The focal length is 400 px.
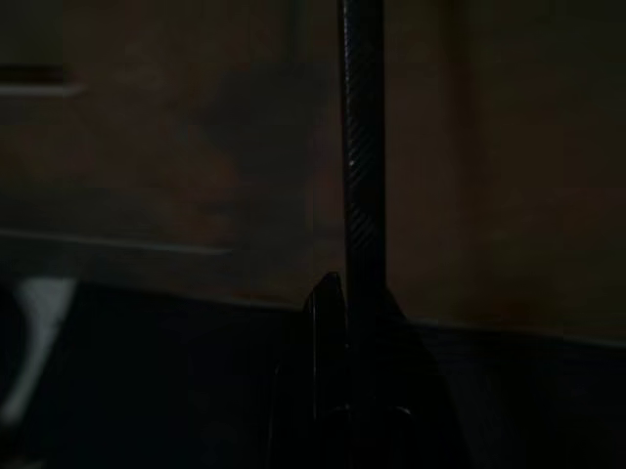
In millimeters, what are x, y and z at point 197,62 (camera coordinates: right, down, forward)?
(-59, -85, 201)

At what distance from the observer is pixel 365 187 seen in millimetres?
74

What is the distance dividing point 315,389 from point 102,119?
9.90 inches

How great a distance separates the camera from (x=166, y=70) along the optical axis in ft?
0.69

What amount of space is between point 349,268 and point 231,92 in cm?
16.7

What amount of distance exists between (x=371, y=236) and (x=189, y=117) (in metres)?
0.20

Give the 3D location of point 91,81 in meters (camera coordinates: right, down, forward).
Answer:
(-0.128, -0.085, 0.227)

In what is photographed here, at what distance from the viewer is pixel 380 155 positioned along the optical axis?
7.3cm

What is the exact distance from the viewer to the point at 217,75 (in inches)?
8.12

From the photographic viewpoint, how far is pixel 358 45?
0.07m

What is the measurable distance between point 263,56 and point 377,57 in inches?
5.39

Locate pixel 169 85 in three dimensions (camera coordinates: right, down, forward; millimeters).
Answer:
(-79, -79, 218)

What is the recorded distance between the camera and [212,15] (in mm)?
178

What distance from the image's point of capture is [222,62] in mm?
198

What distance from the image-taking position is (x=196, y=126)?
0.24 m

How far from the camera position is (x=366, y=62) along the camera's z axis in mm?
69

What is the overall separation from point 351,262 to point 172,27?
16.6cm
